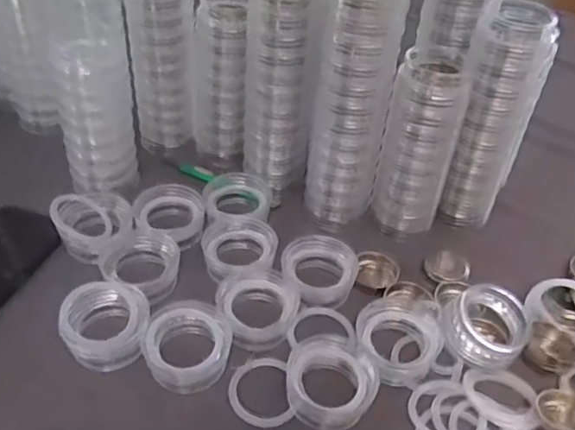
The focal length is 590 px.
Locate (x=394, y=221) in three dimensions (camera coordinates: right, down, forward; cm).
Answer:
(11.1, 0.7, 61.1)

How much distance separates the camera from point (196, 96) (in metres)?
0.656

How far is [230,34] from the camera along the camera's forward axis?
0.597 m

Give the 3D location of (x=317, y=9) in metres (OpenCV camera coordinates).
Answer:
(0.027, -0.186, 0.534)

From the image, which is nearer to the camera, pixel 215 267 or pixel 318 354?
pixel 318 354

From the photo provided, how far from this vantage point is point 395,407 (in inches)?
17.98

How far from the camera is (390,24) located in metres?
0.485

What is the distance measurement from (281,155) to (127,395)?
289mm

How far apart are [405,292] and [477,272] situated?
10.7 cm

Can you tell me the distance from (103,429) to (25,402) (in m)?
0.061

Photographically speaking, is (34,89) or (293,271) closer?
(293,271)

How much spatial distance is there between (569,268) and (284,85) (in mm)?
332

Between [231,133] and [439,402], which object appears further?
[231,133]

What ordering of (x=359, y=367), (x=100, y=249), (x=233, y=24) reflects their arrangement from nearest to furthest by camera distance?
(x=359, y=367) < (x=100, y=249) < (x=233, y=24)

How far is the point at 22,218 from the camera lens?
0.816 m

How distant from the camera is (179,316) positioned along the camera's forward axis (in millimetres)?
485

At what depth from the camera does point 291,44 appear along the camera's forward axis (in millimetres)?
550

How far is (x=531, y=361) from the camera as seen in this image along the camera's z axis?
1.616ft

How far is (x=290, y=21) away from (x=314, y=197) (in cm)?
17.6

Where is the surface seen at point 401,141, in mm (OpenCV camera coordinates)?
(108, -70, 556)

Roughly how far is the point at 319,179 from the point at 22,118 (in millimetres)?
383

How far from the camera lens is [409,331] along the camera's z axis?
1.670 feet

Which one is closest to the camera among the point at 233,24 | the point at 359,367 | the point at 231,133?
the point at 359,367
